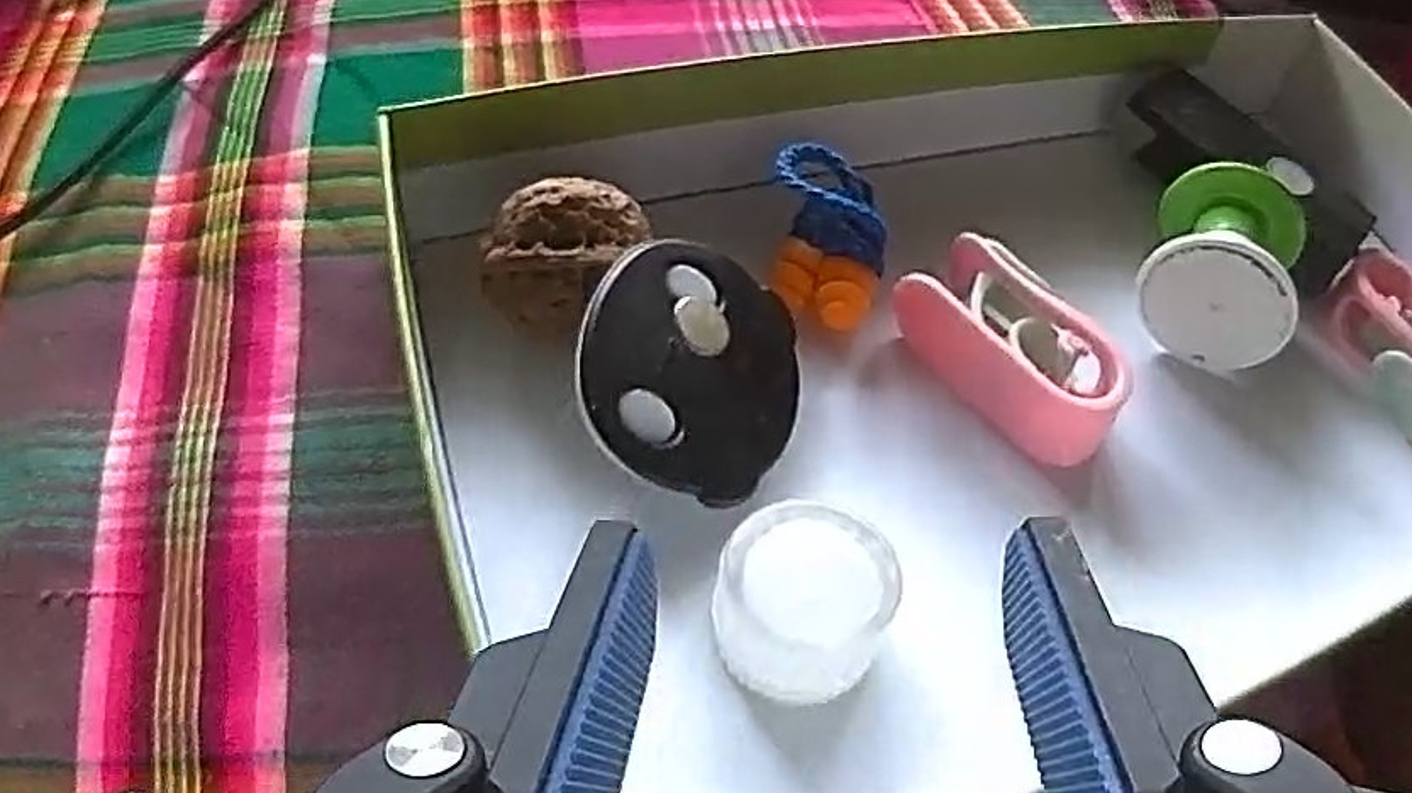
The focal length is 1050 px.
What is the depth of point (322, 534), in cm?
15.7
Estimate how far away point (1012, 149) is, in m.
0.25
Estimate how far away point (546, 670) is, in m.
0.09
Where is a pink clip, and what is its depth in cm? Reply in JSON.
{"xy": [1000, 334], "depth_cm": 20.0}
